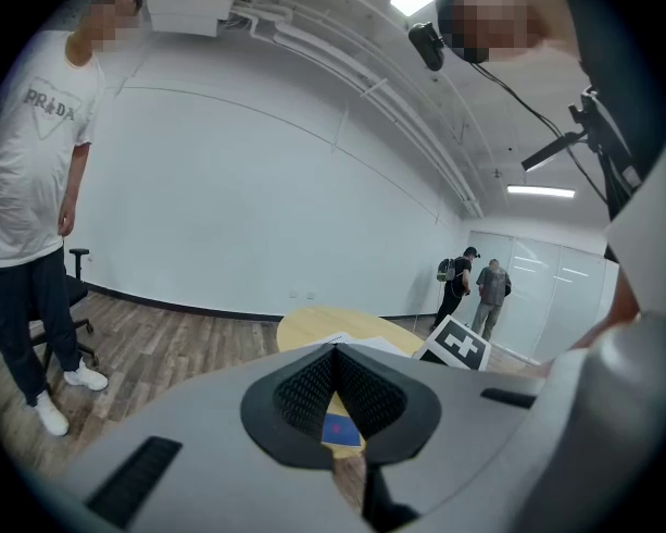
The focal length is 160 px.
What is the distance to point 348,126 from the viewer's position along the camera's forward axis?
165.1 centimetres

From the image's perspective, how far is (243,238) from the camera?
4.765ft

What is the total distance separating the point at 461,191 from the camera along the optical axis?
246.4 cm

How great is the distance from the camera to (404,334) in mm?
677

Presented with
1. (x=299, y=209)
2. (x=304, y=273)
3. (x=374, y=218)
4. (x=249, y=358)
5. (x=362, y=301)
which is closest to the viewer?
(x=249, y=358)

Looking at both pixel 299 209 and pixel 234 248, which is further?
pixel 299 209

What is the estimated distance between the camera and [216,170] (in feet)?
3.87

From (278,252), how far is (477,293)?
4158 mm

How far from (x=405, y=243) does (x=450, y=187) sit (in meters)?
2.04

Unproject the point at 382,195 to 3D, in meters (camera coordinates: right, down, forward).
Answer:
(0.690, -0.986, 2.115)

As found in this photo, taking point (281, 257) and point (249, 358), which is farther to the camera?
point (281, 257)

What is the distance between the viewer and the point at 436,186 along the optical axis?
8.908 ft

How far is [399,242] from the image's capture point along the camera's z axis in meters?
2.46

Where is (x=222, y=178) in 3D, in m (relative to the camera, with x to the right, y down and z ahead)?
(-1.008, -0.799, 1.225)

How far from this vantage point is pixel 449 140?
2.25 metres

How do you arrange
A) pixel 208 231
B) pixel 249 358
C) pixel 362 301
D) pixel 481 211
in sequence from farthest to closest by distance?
pixel 481 211 > pixel 362 301 > pixel 208 231 > pixel 249 358

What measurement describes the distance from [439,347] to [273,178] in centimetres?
174.9

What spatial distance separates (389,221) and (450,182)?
1.49 meters

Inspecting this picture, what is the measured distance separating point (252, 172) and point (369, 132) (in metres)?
1.61

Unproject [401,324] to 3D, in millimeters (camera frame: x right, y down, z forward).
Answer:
(1219, 1038, 2714)

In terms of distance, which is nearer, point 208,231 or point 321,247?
point 208,231

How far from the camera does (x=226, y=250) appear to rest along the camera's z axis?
1399mm

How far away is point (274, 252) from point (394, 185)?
1923 millimetres
